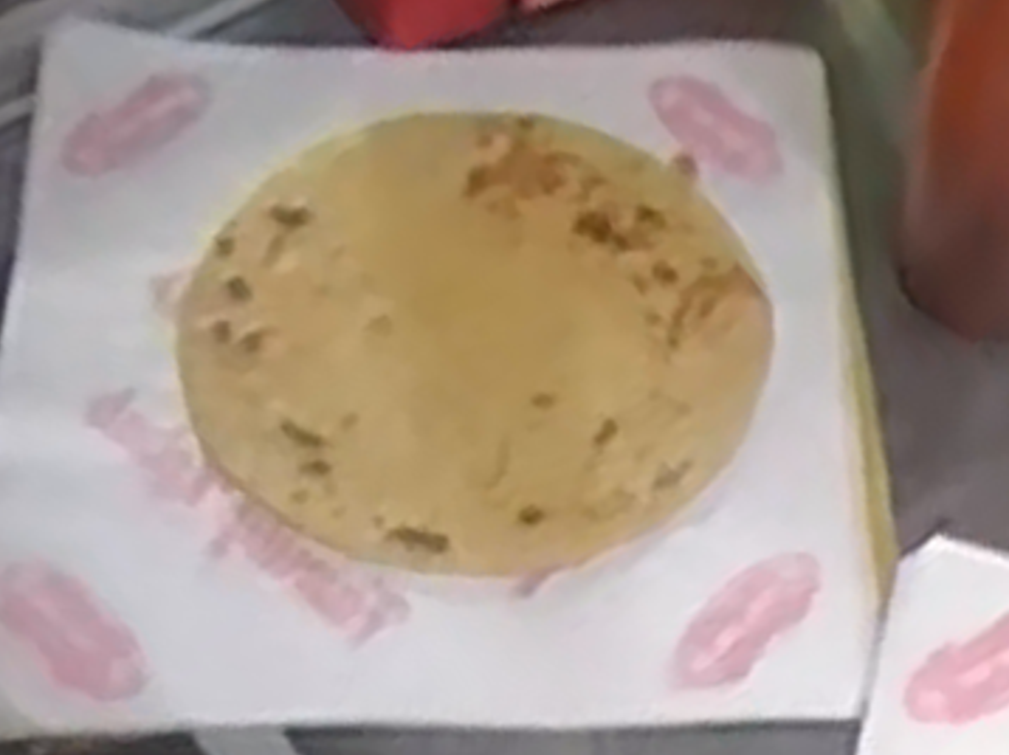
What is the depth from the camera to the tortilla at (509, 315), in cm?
69.2
